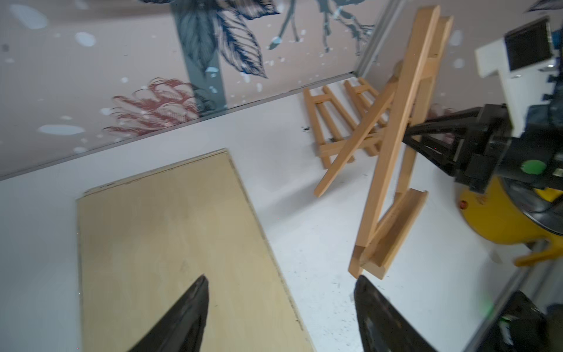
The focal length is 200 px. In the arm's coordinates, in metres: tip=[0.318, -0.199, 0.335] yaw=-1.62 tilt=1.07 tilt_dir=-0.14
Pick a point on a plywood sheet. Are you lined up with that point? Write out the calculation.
Plywood sheet: pixel (169, 226)
Spot straight below the gripper: (253, 306)
Gap right in the picture: about -0.170 m
Gap up in the picture: about 0.121 m
Picture right, in the arm's axes = (cos(yaw), sin(yaw)) = (cos(-1.62), sin(-1.62)) = (-0.049, -0.999)
Picture up, in the arm's axes = (-sin(yaw), cos(yaw)) = (0.999, -0.049)
Move = gap right * picture right + gap up * picture up = -0.170 * (-0.049, -0.999) + 0.121 * (0.999, -0.049) = (0.129, 0.164) m
New position = tip + move = (0.318, -0.199) + (0.129, 0.164) = (0.447, -0.035) m
Distance to move = sqrt(0.129^2 + 0.164^2) = 0.209 m
Lined up (within 0.02 m)? 0.209 >= 0.02, so no
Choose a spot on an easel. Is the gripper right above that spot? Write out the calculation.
Easel: pixel (380, 238)
Spot straight below the gripper: (253, 306)
Gap right in the picture: about 0.146 m
Gap up in the picture: about 0.063 m
Picture right, in the arm's axes = (cos(yaw), sin(yaw)) = (cos(-1.62), sin(-1.62)) = (-0.049, -0.999)
Picture up, in the arm's axes = (-sin(yaw), cos(yaw)) = (0.999, -0.049)
Move = gap right * picture right + gap up * picture up = 0.146 * (-0.049, -0.999) + 0.063 * (0.999, -0.049) = (0.056, -0.149) m
New position = tip + move = (0.318, -0.199) + (0.056, -0.149) = (0.374, -0.348) m
Distance to move = sqrt(0.056^2 + (-0.149)^2) = 0.159 m
Lined up (within 0.02 m)? 0.159 >= 0.02, so no
